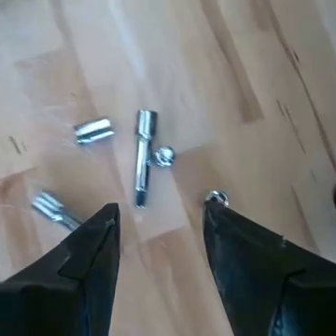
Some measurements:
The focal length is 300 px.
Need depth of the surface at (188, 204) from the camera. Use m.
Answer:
0.233 m.
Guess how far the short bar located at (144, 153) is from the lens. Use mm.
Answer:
221 mm.
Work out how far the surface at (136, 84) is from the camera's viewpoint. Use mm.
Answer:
235 mm.
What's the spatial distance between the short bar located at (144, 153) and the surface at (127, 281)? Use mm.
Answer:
94 mm.
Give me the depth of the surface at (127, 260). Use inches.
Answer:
8.6 in.
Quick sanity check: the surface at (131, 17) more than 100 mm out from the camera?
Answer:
Yes.
